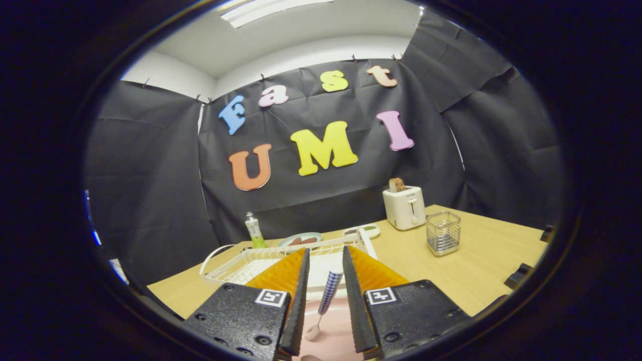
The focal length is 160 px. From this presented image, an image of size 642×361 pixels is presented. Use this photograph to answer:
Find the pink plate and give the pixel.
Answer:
[333, 326]

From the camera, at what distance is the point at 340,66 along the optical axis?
933 mm

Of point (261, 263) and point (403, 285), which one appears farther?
point (261, 263)

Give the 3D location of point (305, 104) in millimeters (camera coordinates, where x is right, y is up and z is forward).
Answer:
(-135, 605, 941)

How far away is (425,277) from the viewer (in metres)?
0.233

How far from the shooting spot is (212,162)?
3.059ft

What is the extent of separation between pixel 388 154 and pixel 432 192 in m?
0.400

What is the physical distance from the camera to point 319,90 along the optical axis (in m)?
0.938

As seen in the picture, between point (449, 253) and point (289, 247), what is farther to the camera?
point (289, 247)

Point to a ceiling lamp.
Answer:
(273, 8)

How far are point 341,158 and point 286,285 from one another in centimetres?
88.0

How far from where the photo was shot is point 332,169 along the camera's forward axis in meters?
0.919

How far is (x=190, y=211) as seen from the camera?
754 mm

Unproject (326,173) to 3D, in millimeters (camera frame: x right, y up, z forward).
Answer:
(3, 69, 919)

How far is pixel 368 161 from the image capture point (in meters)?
0.899

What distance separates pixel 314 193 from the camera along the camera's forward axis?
911 mm

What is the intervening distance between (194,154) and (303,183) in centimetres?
88.5

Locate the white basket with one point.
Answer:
(241,262)

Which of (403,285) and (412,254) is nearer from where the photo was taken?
(403,285)

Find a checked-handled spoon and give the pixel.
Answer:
(325, 301)

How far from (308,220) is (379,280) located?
0.849m

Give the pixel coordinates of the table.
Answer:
(476, 265)
